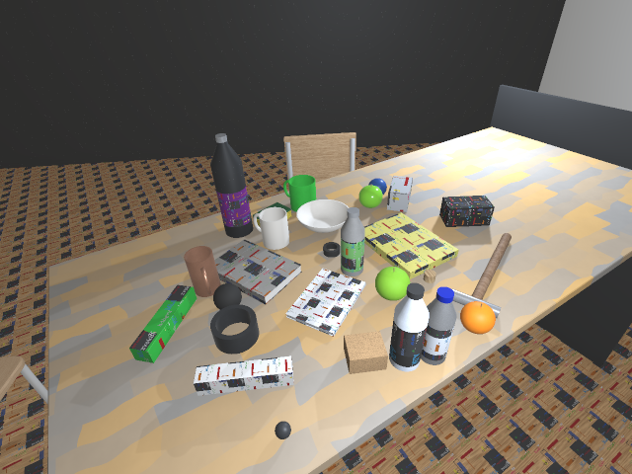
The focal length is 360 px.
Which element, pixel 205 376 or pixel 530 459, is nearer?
pixel 205 376

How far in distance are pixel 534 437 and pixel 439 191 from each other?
44.03 inches

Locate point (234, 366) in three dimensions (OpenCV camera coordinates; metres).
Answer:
(-0.157, 0.251, 0.700)

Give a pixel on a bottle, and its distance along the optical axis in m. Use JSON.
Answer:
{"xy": [353, 244], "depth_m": 0.898}

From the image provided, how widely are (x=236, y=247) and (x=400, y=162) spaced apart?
2.738ft

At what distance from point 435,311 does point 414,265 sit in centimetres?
29.4

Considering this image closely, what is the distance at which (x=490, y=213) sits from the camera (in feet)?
3.607

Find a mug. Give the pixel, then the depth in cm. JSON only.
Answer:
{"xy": [202, 271], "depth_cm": 85.3}

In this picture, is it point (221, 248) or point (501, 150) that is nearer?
point (221, 248)

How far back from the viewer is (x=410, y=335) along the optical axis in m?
0.660

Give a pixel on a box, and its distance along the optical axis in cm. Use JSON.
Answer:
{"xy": [399, 194], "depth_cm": 117.7}

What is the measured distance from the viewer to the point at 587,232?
1076mm

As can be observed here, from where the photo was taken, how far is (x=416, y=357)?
0.703 meters

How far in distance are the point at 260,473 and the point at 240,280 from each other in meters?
0.446

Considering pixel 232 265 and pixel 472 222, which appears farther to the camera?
pixel 472 222

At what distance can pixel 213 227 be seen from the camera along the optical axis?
3.869 ft

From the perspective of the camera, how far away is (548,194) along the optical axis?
126.7 cm

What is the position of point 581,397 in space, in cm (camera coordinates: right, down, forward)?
(119.9, 72.6, 163.9)

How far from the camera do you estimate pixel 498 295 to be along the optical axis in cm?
88.2

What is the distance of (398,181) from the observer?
123.9cm
